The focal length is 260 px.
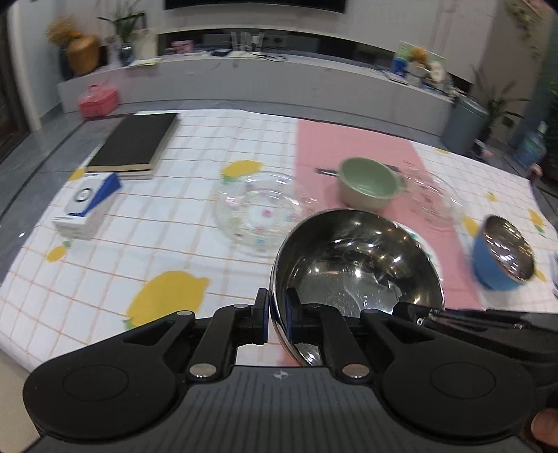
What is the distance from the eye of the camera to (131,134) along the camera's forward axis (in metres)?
0.43

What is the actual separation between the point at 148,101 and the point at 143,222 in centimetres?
166.3

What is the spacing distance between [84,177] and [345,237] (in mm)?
417

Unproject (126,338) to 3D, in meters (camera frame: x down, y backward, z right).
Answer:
(0.035, -0.071, -0.051)

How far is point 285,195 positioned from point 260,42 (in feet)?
5.11

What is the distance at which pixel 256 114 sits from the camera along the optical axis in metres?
0.57

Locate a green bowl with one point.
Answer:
(370, 188)

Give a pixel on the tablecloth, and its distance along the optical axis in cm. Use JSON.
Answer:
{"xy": [105, 272], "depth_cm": 27.4}

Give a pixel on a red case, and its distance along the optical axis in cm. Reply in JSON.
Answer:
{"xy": [99, 101], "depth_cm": 129.9}

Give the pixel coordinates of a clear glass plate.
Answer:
(432, 195)

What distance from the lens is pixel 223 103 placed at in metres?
1.50

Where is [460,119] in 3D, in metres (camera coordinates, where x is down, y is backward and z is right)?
(-0.742, -1.291, 1.184)

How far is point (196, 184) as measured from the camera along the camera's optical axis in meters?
0.39

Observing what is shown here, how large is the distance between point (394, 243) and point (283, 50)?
69.60 inches

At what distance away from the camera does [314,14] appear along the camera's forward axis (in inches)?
48.64

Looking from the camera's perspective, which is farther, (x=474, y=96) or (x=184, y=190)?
(x=474, y=96)

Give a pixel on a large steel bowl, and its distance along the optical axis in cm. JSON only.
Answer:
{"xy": [356, 265], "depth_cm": 18.8}

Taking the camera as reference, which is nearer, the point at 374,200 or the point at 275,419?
the point at 275,419

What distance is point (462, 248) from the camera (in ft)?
1.16

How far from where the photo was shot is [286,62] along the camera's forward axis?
132.6 centimetres

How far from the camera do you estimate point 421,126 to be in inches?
60.46

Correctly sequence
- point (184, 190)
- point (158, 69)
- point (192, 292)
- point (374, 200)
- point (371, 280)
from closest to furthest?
point (371, 280)
point (192, 292)
point (374, 200)
point (184, 190)
point (158, 69)
